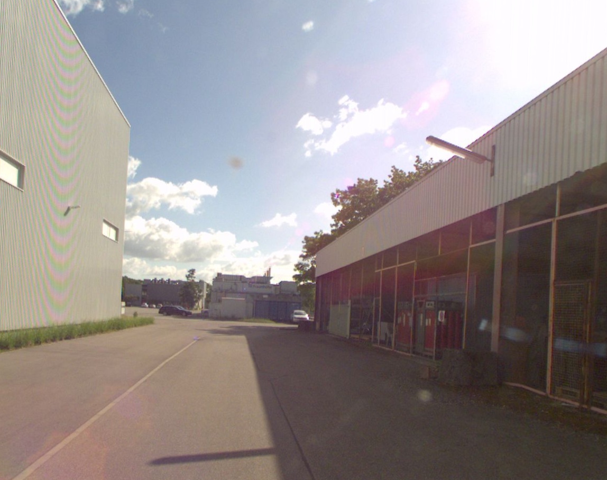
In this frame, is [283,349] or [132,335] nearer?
[283,349]

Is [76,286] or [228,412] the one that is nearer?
[228,412]

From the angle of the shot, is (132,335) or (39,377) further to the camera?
(132,335)

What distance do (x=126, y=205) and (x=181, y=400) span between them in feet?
103

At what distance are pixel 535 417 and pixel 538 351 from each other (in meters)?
3.22

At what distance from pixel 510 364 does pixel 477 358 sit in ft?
2.70

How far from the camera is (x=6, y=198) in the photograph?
58.2ft

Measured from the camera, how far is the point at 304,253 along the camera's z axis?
49.0 meters

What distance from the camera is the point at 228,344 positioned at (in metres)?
21.0

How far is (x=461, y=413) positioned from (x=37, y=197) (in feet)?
62.8

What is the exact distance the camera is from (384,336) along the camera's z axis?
68.9ft

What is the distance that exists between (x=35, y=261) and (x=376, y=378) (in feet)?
51.4

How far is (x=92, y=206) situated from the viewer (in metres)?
28.5

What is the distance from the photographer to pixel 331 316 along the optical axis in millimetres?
32616

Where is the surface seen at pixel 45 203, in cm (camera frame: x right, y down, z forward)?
(-1147, -163, 2147)

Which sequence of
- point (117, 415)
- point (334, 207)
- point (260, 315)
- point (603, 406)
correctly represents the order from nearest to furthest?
point (117, 415) < point (603, 406) < point (334, 207) < point (260, 315)

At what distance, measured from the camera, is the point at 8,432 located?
5.33 meters

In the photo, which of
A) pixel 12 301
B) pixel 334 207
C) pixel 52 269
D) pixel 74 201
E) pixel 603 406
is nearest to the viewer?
pixel 603 406

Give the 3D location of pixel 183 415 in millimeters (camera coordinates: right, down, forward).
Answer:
(-1732, 2456, 6904)

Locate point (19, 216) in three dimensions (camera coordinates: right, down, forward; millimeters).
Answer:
(-11146, -978, 18836)

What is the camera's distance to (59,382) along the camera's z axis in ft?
28.9

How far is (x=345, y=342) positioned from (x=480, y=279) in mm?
8636

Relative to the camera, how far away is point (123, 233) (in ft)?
119
